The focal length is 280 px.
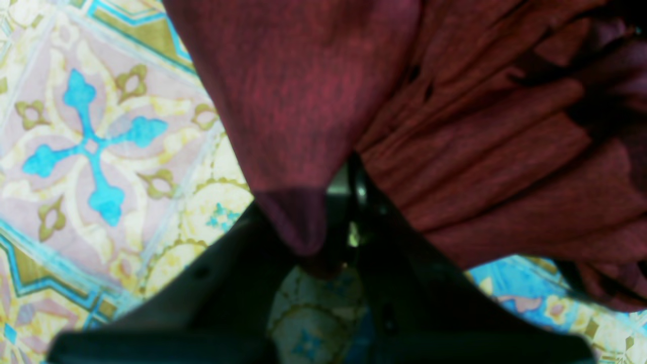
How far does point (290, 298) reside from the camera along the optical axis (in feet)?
0.35

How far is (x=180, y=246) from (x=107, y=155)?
44 mm

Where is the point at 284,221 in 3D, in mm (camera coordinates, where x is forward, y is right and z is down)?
(89, -14, 12)

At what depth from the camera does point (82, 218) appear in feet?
0.33

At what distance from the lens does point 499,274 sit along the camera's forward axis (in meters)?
0.11

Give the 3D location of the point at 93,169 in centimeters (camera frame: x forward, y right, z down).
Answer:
(10.3, -8.9, -0.6)

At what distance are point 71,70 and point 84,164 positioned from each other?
0.122ft

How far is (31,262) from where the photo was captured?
0.10 m

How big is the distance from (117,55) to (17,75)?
0.126ft

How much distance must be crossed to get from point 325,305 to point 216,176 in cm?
6.5

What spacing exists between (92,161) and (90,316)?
2.28 inches

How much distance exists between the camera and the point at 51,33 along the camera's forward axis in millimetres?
104

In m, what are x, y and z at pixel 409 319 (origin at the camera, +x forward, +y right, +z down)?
(0.064, 0.019, 0.031)

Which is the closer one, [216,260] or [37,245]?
[216,260]

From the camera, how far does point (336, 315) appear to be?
106 millimetres

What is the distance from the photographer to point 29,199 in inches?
3.93

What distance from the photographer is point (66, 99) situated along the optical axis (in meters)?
0.10

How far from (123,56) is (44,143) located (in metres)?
0.04

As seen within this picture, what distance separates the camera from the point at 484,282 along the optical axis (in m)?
0.11

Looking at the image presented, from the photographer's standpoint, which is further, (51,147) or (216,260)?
(51,147)
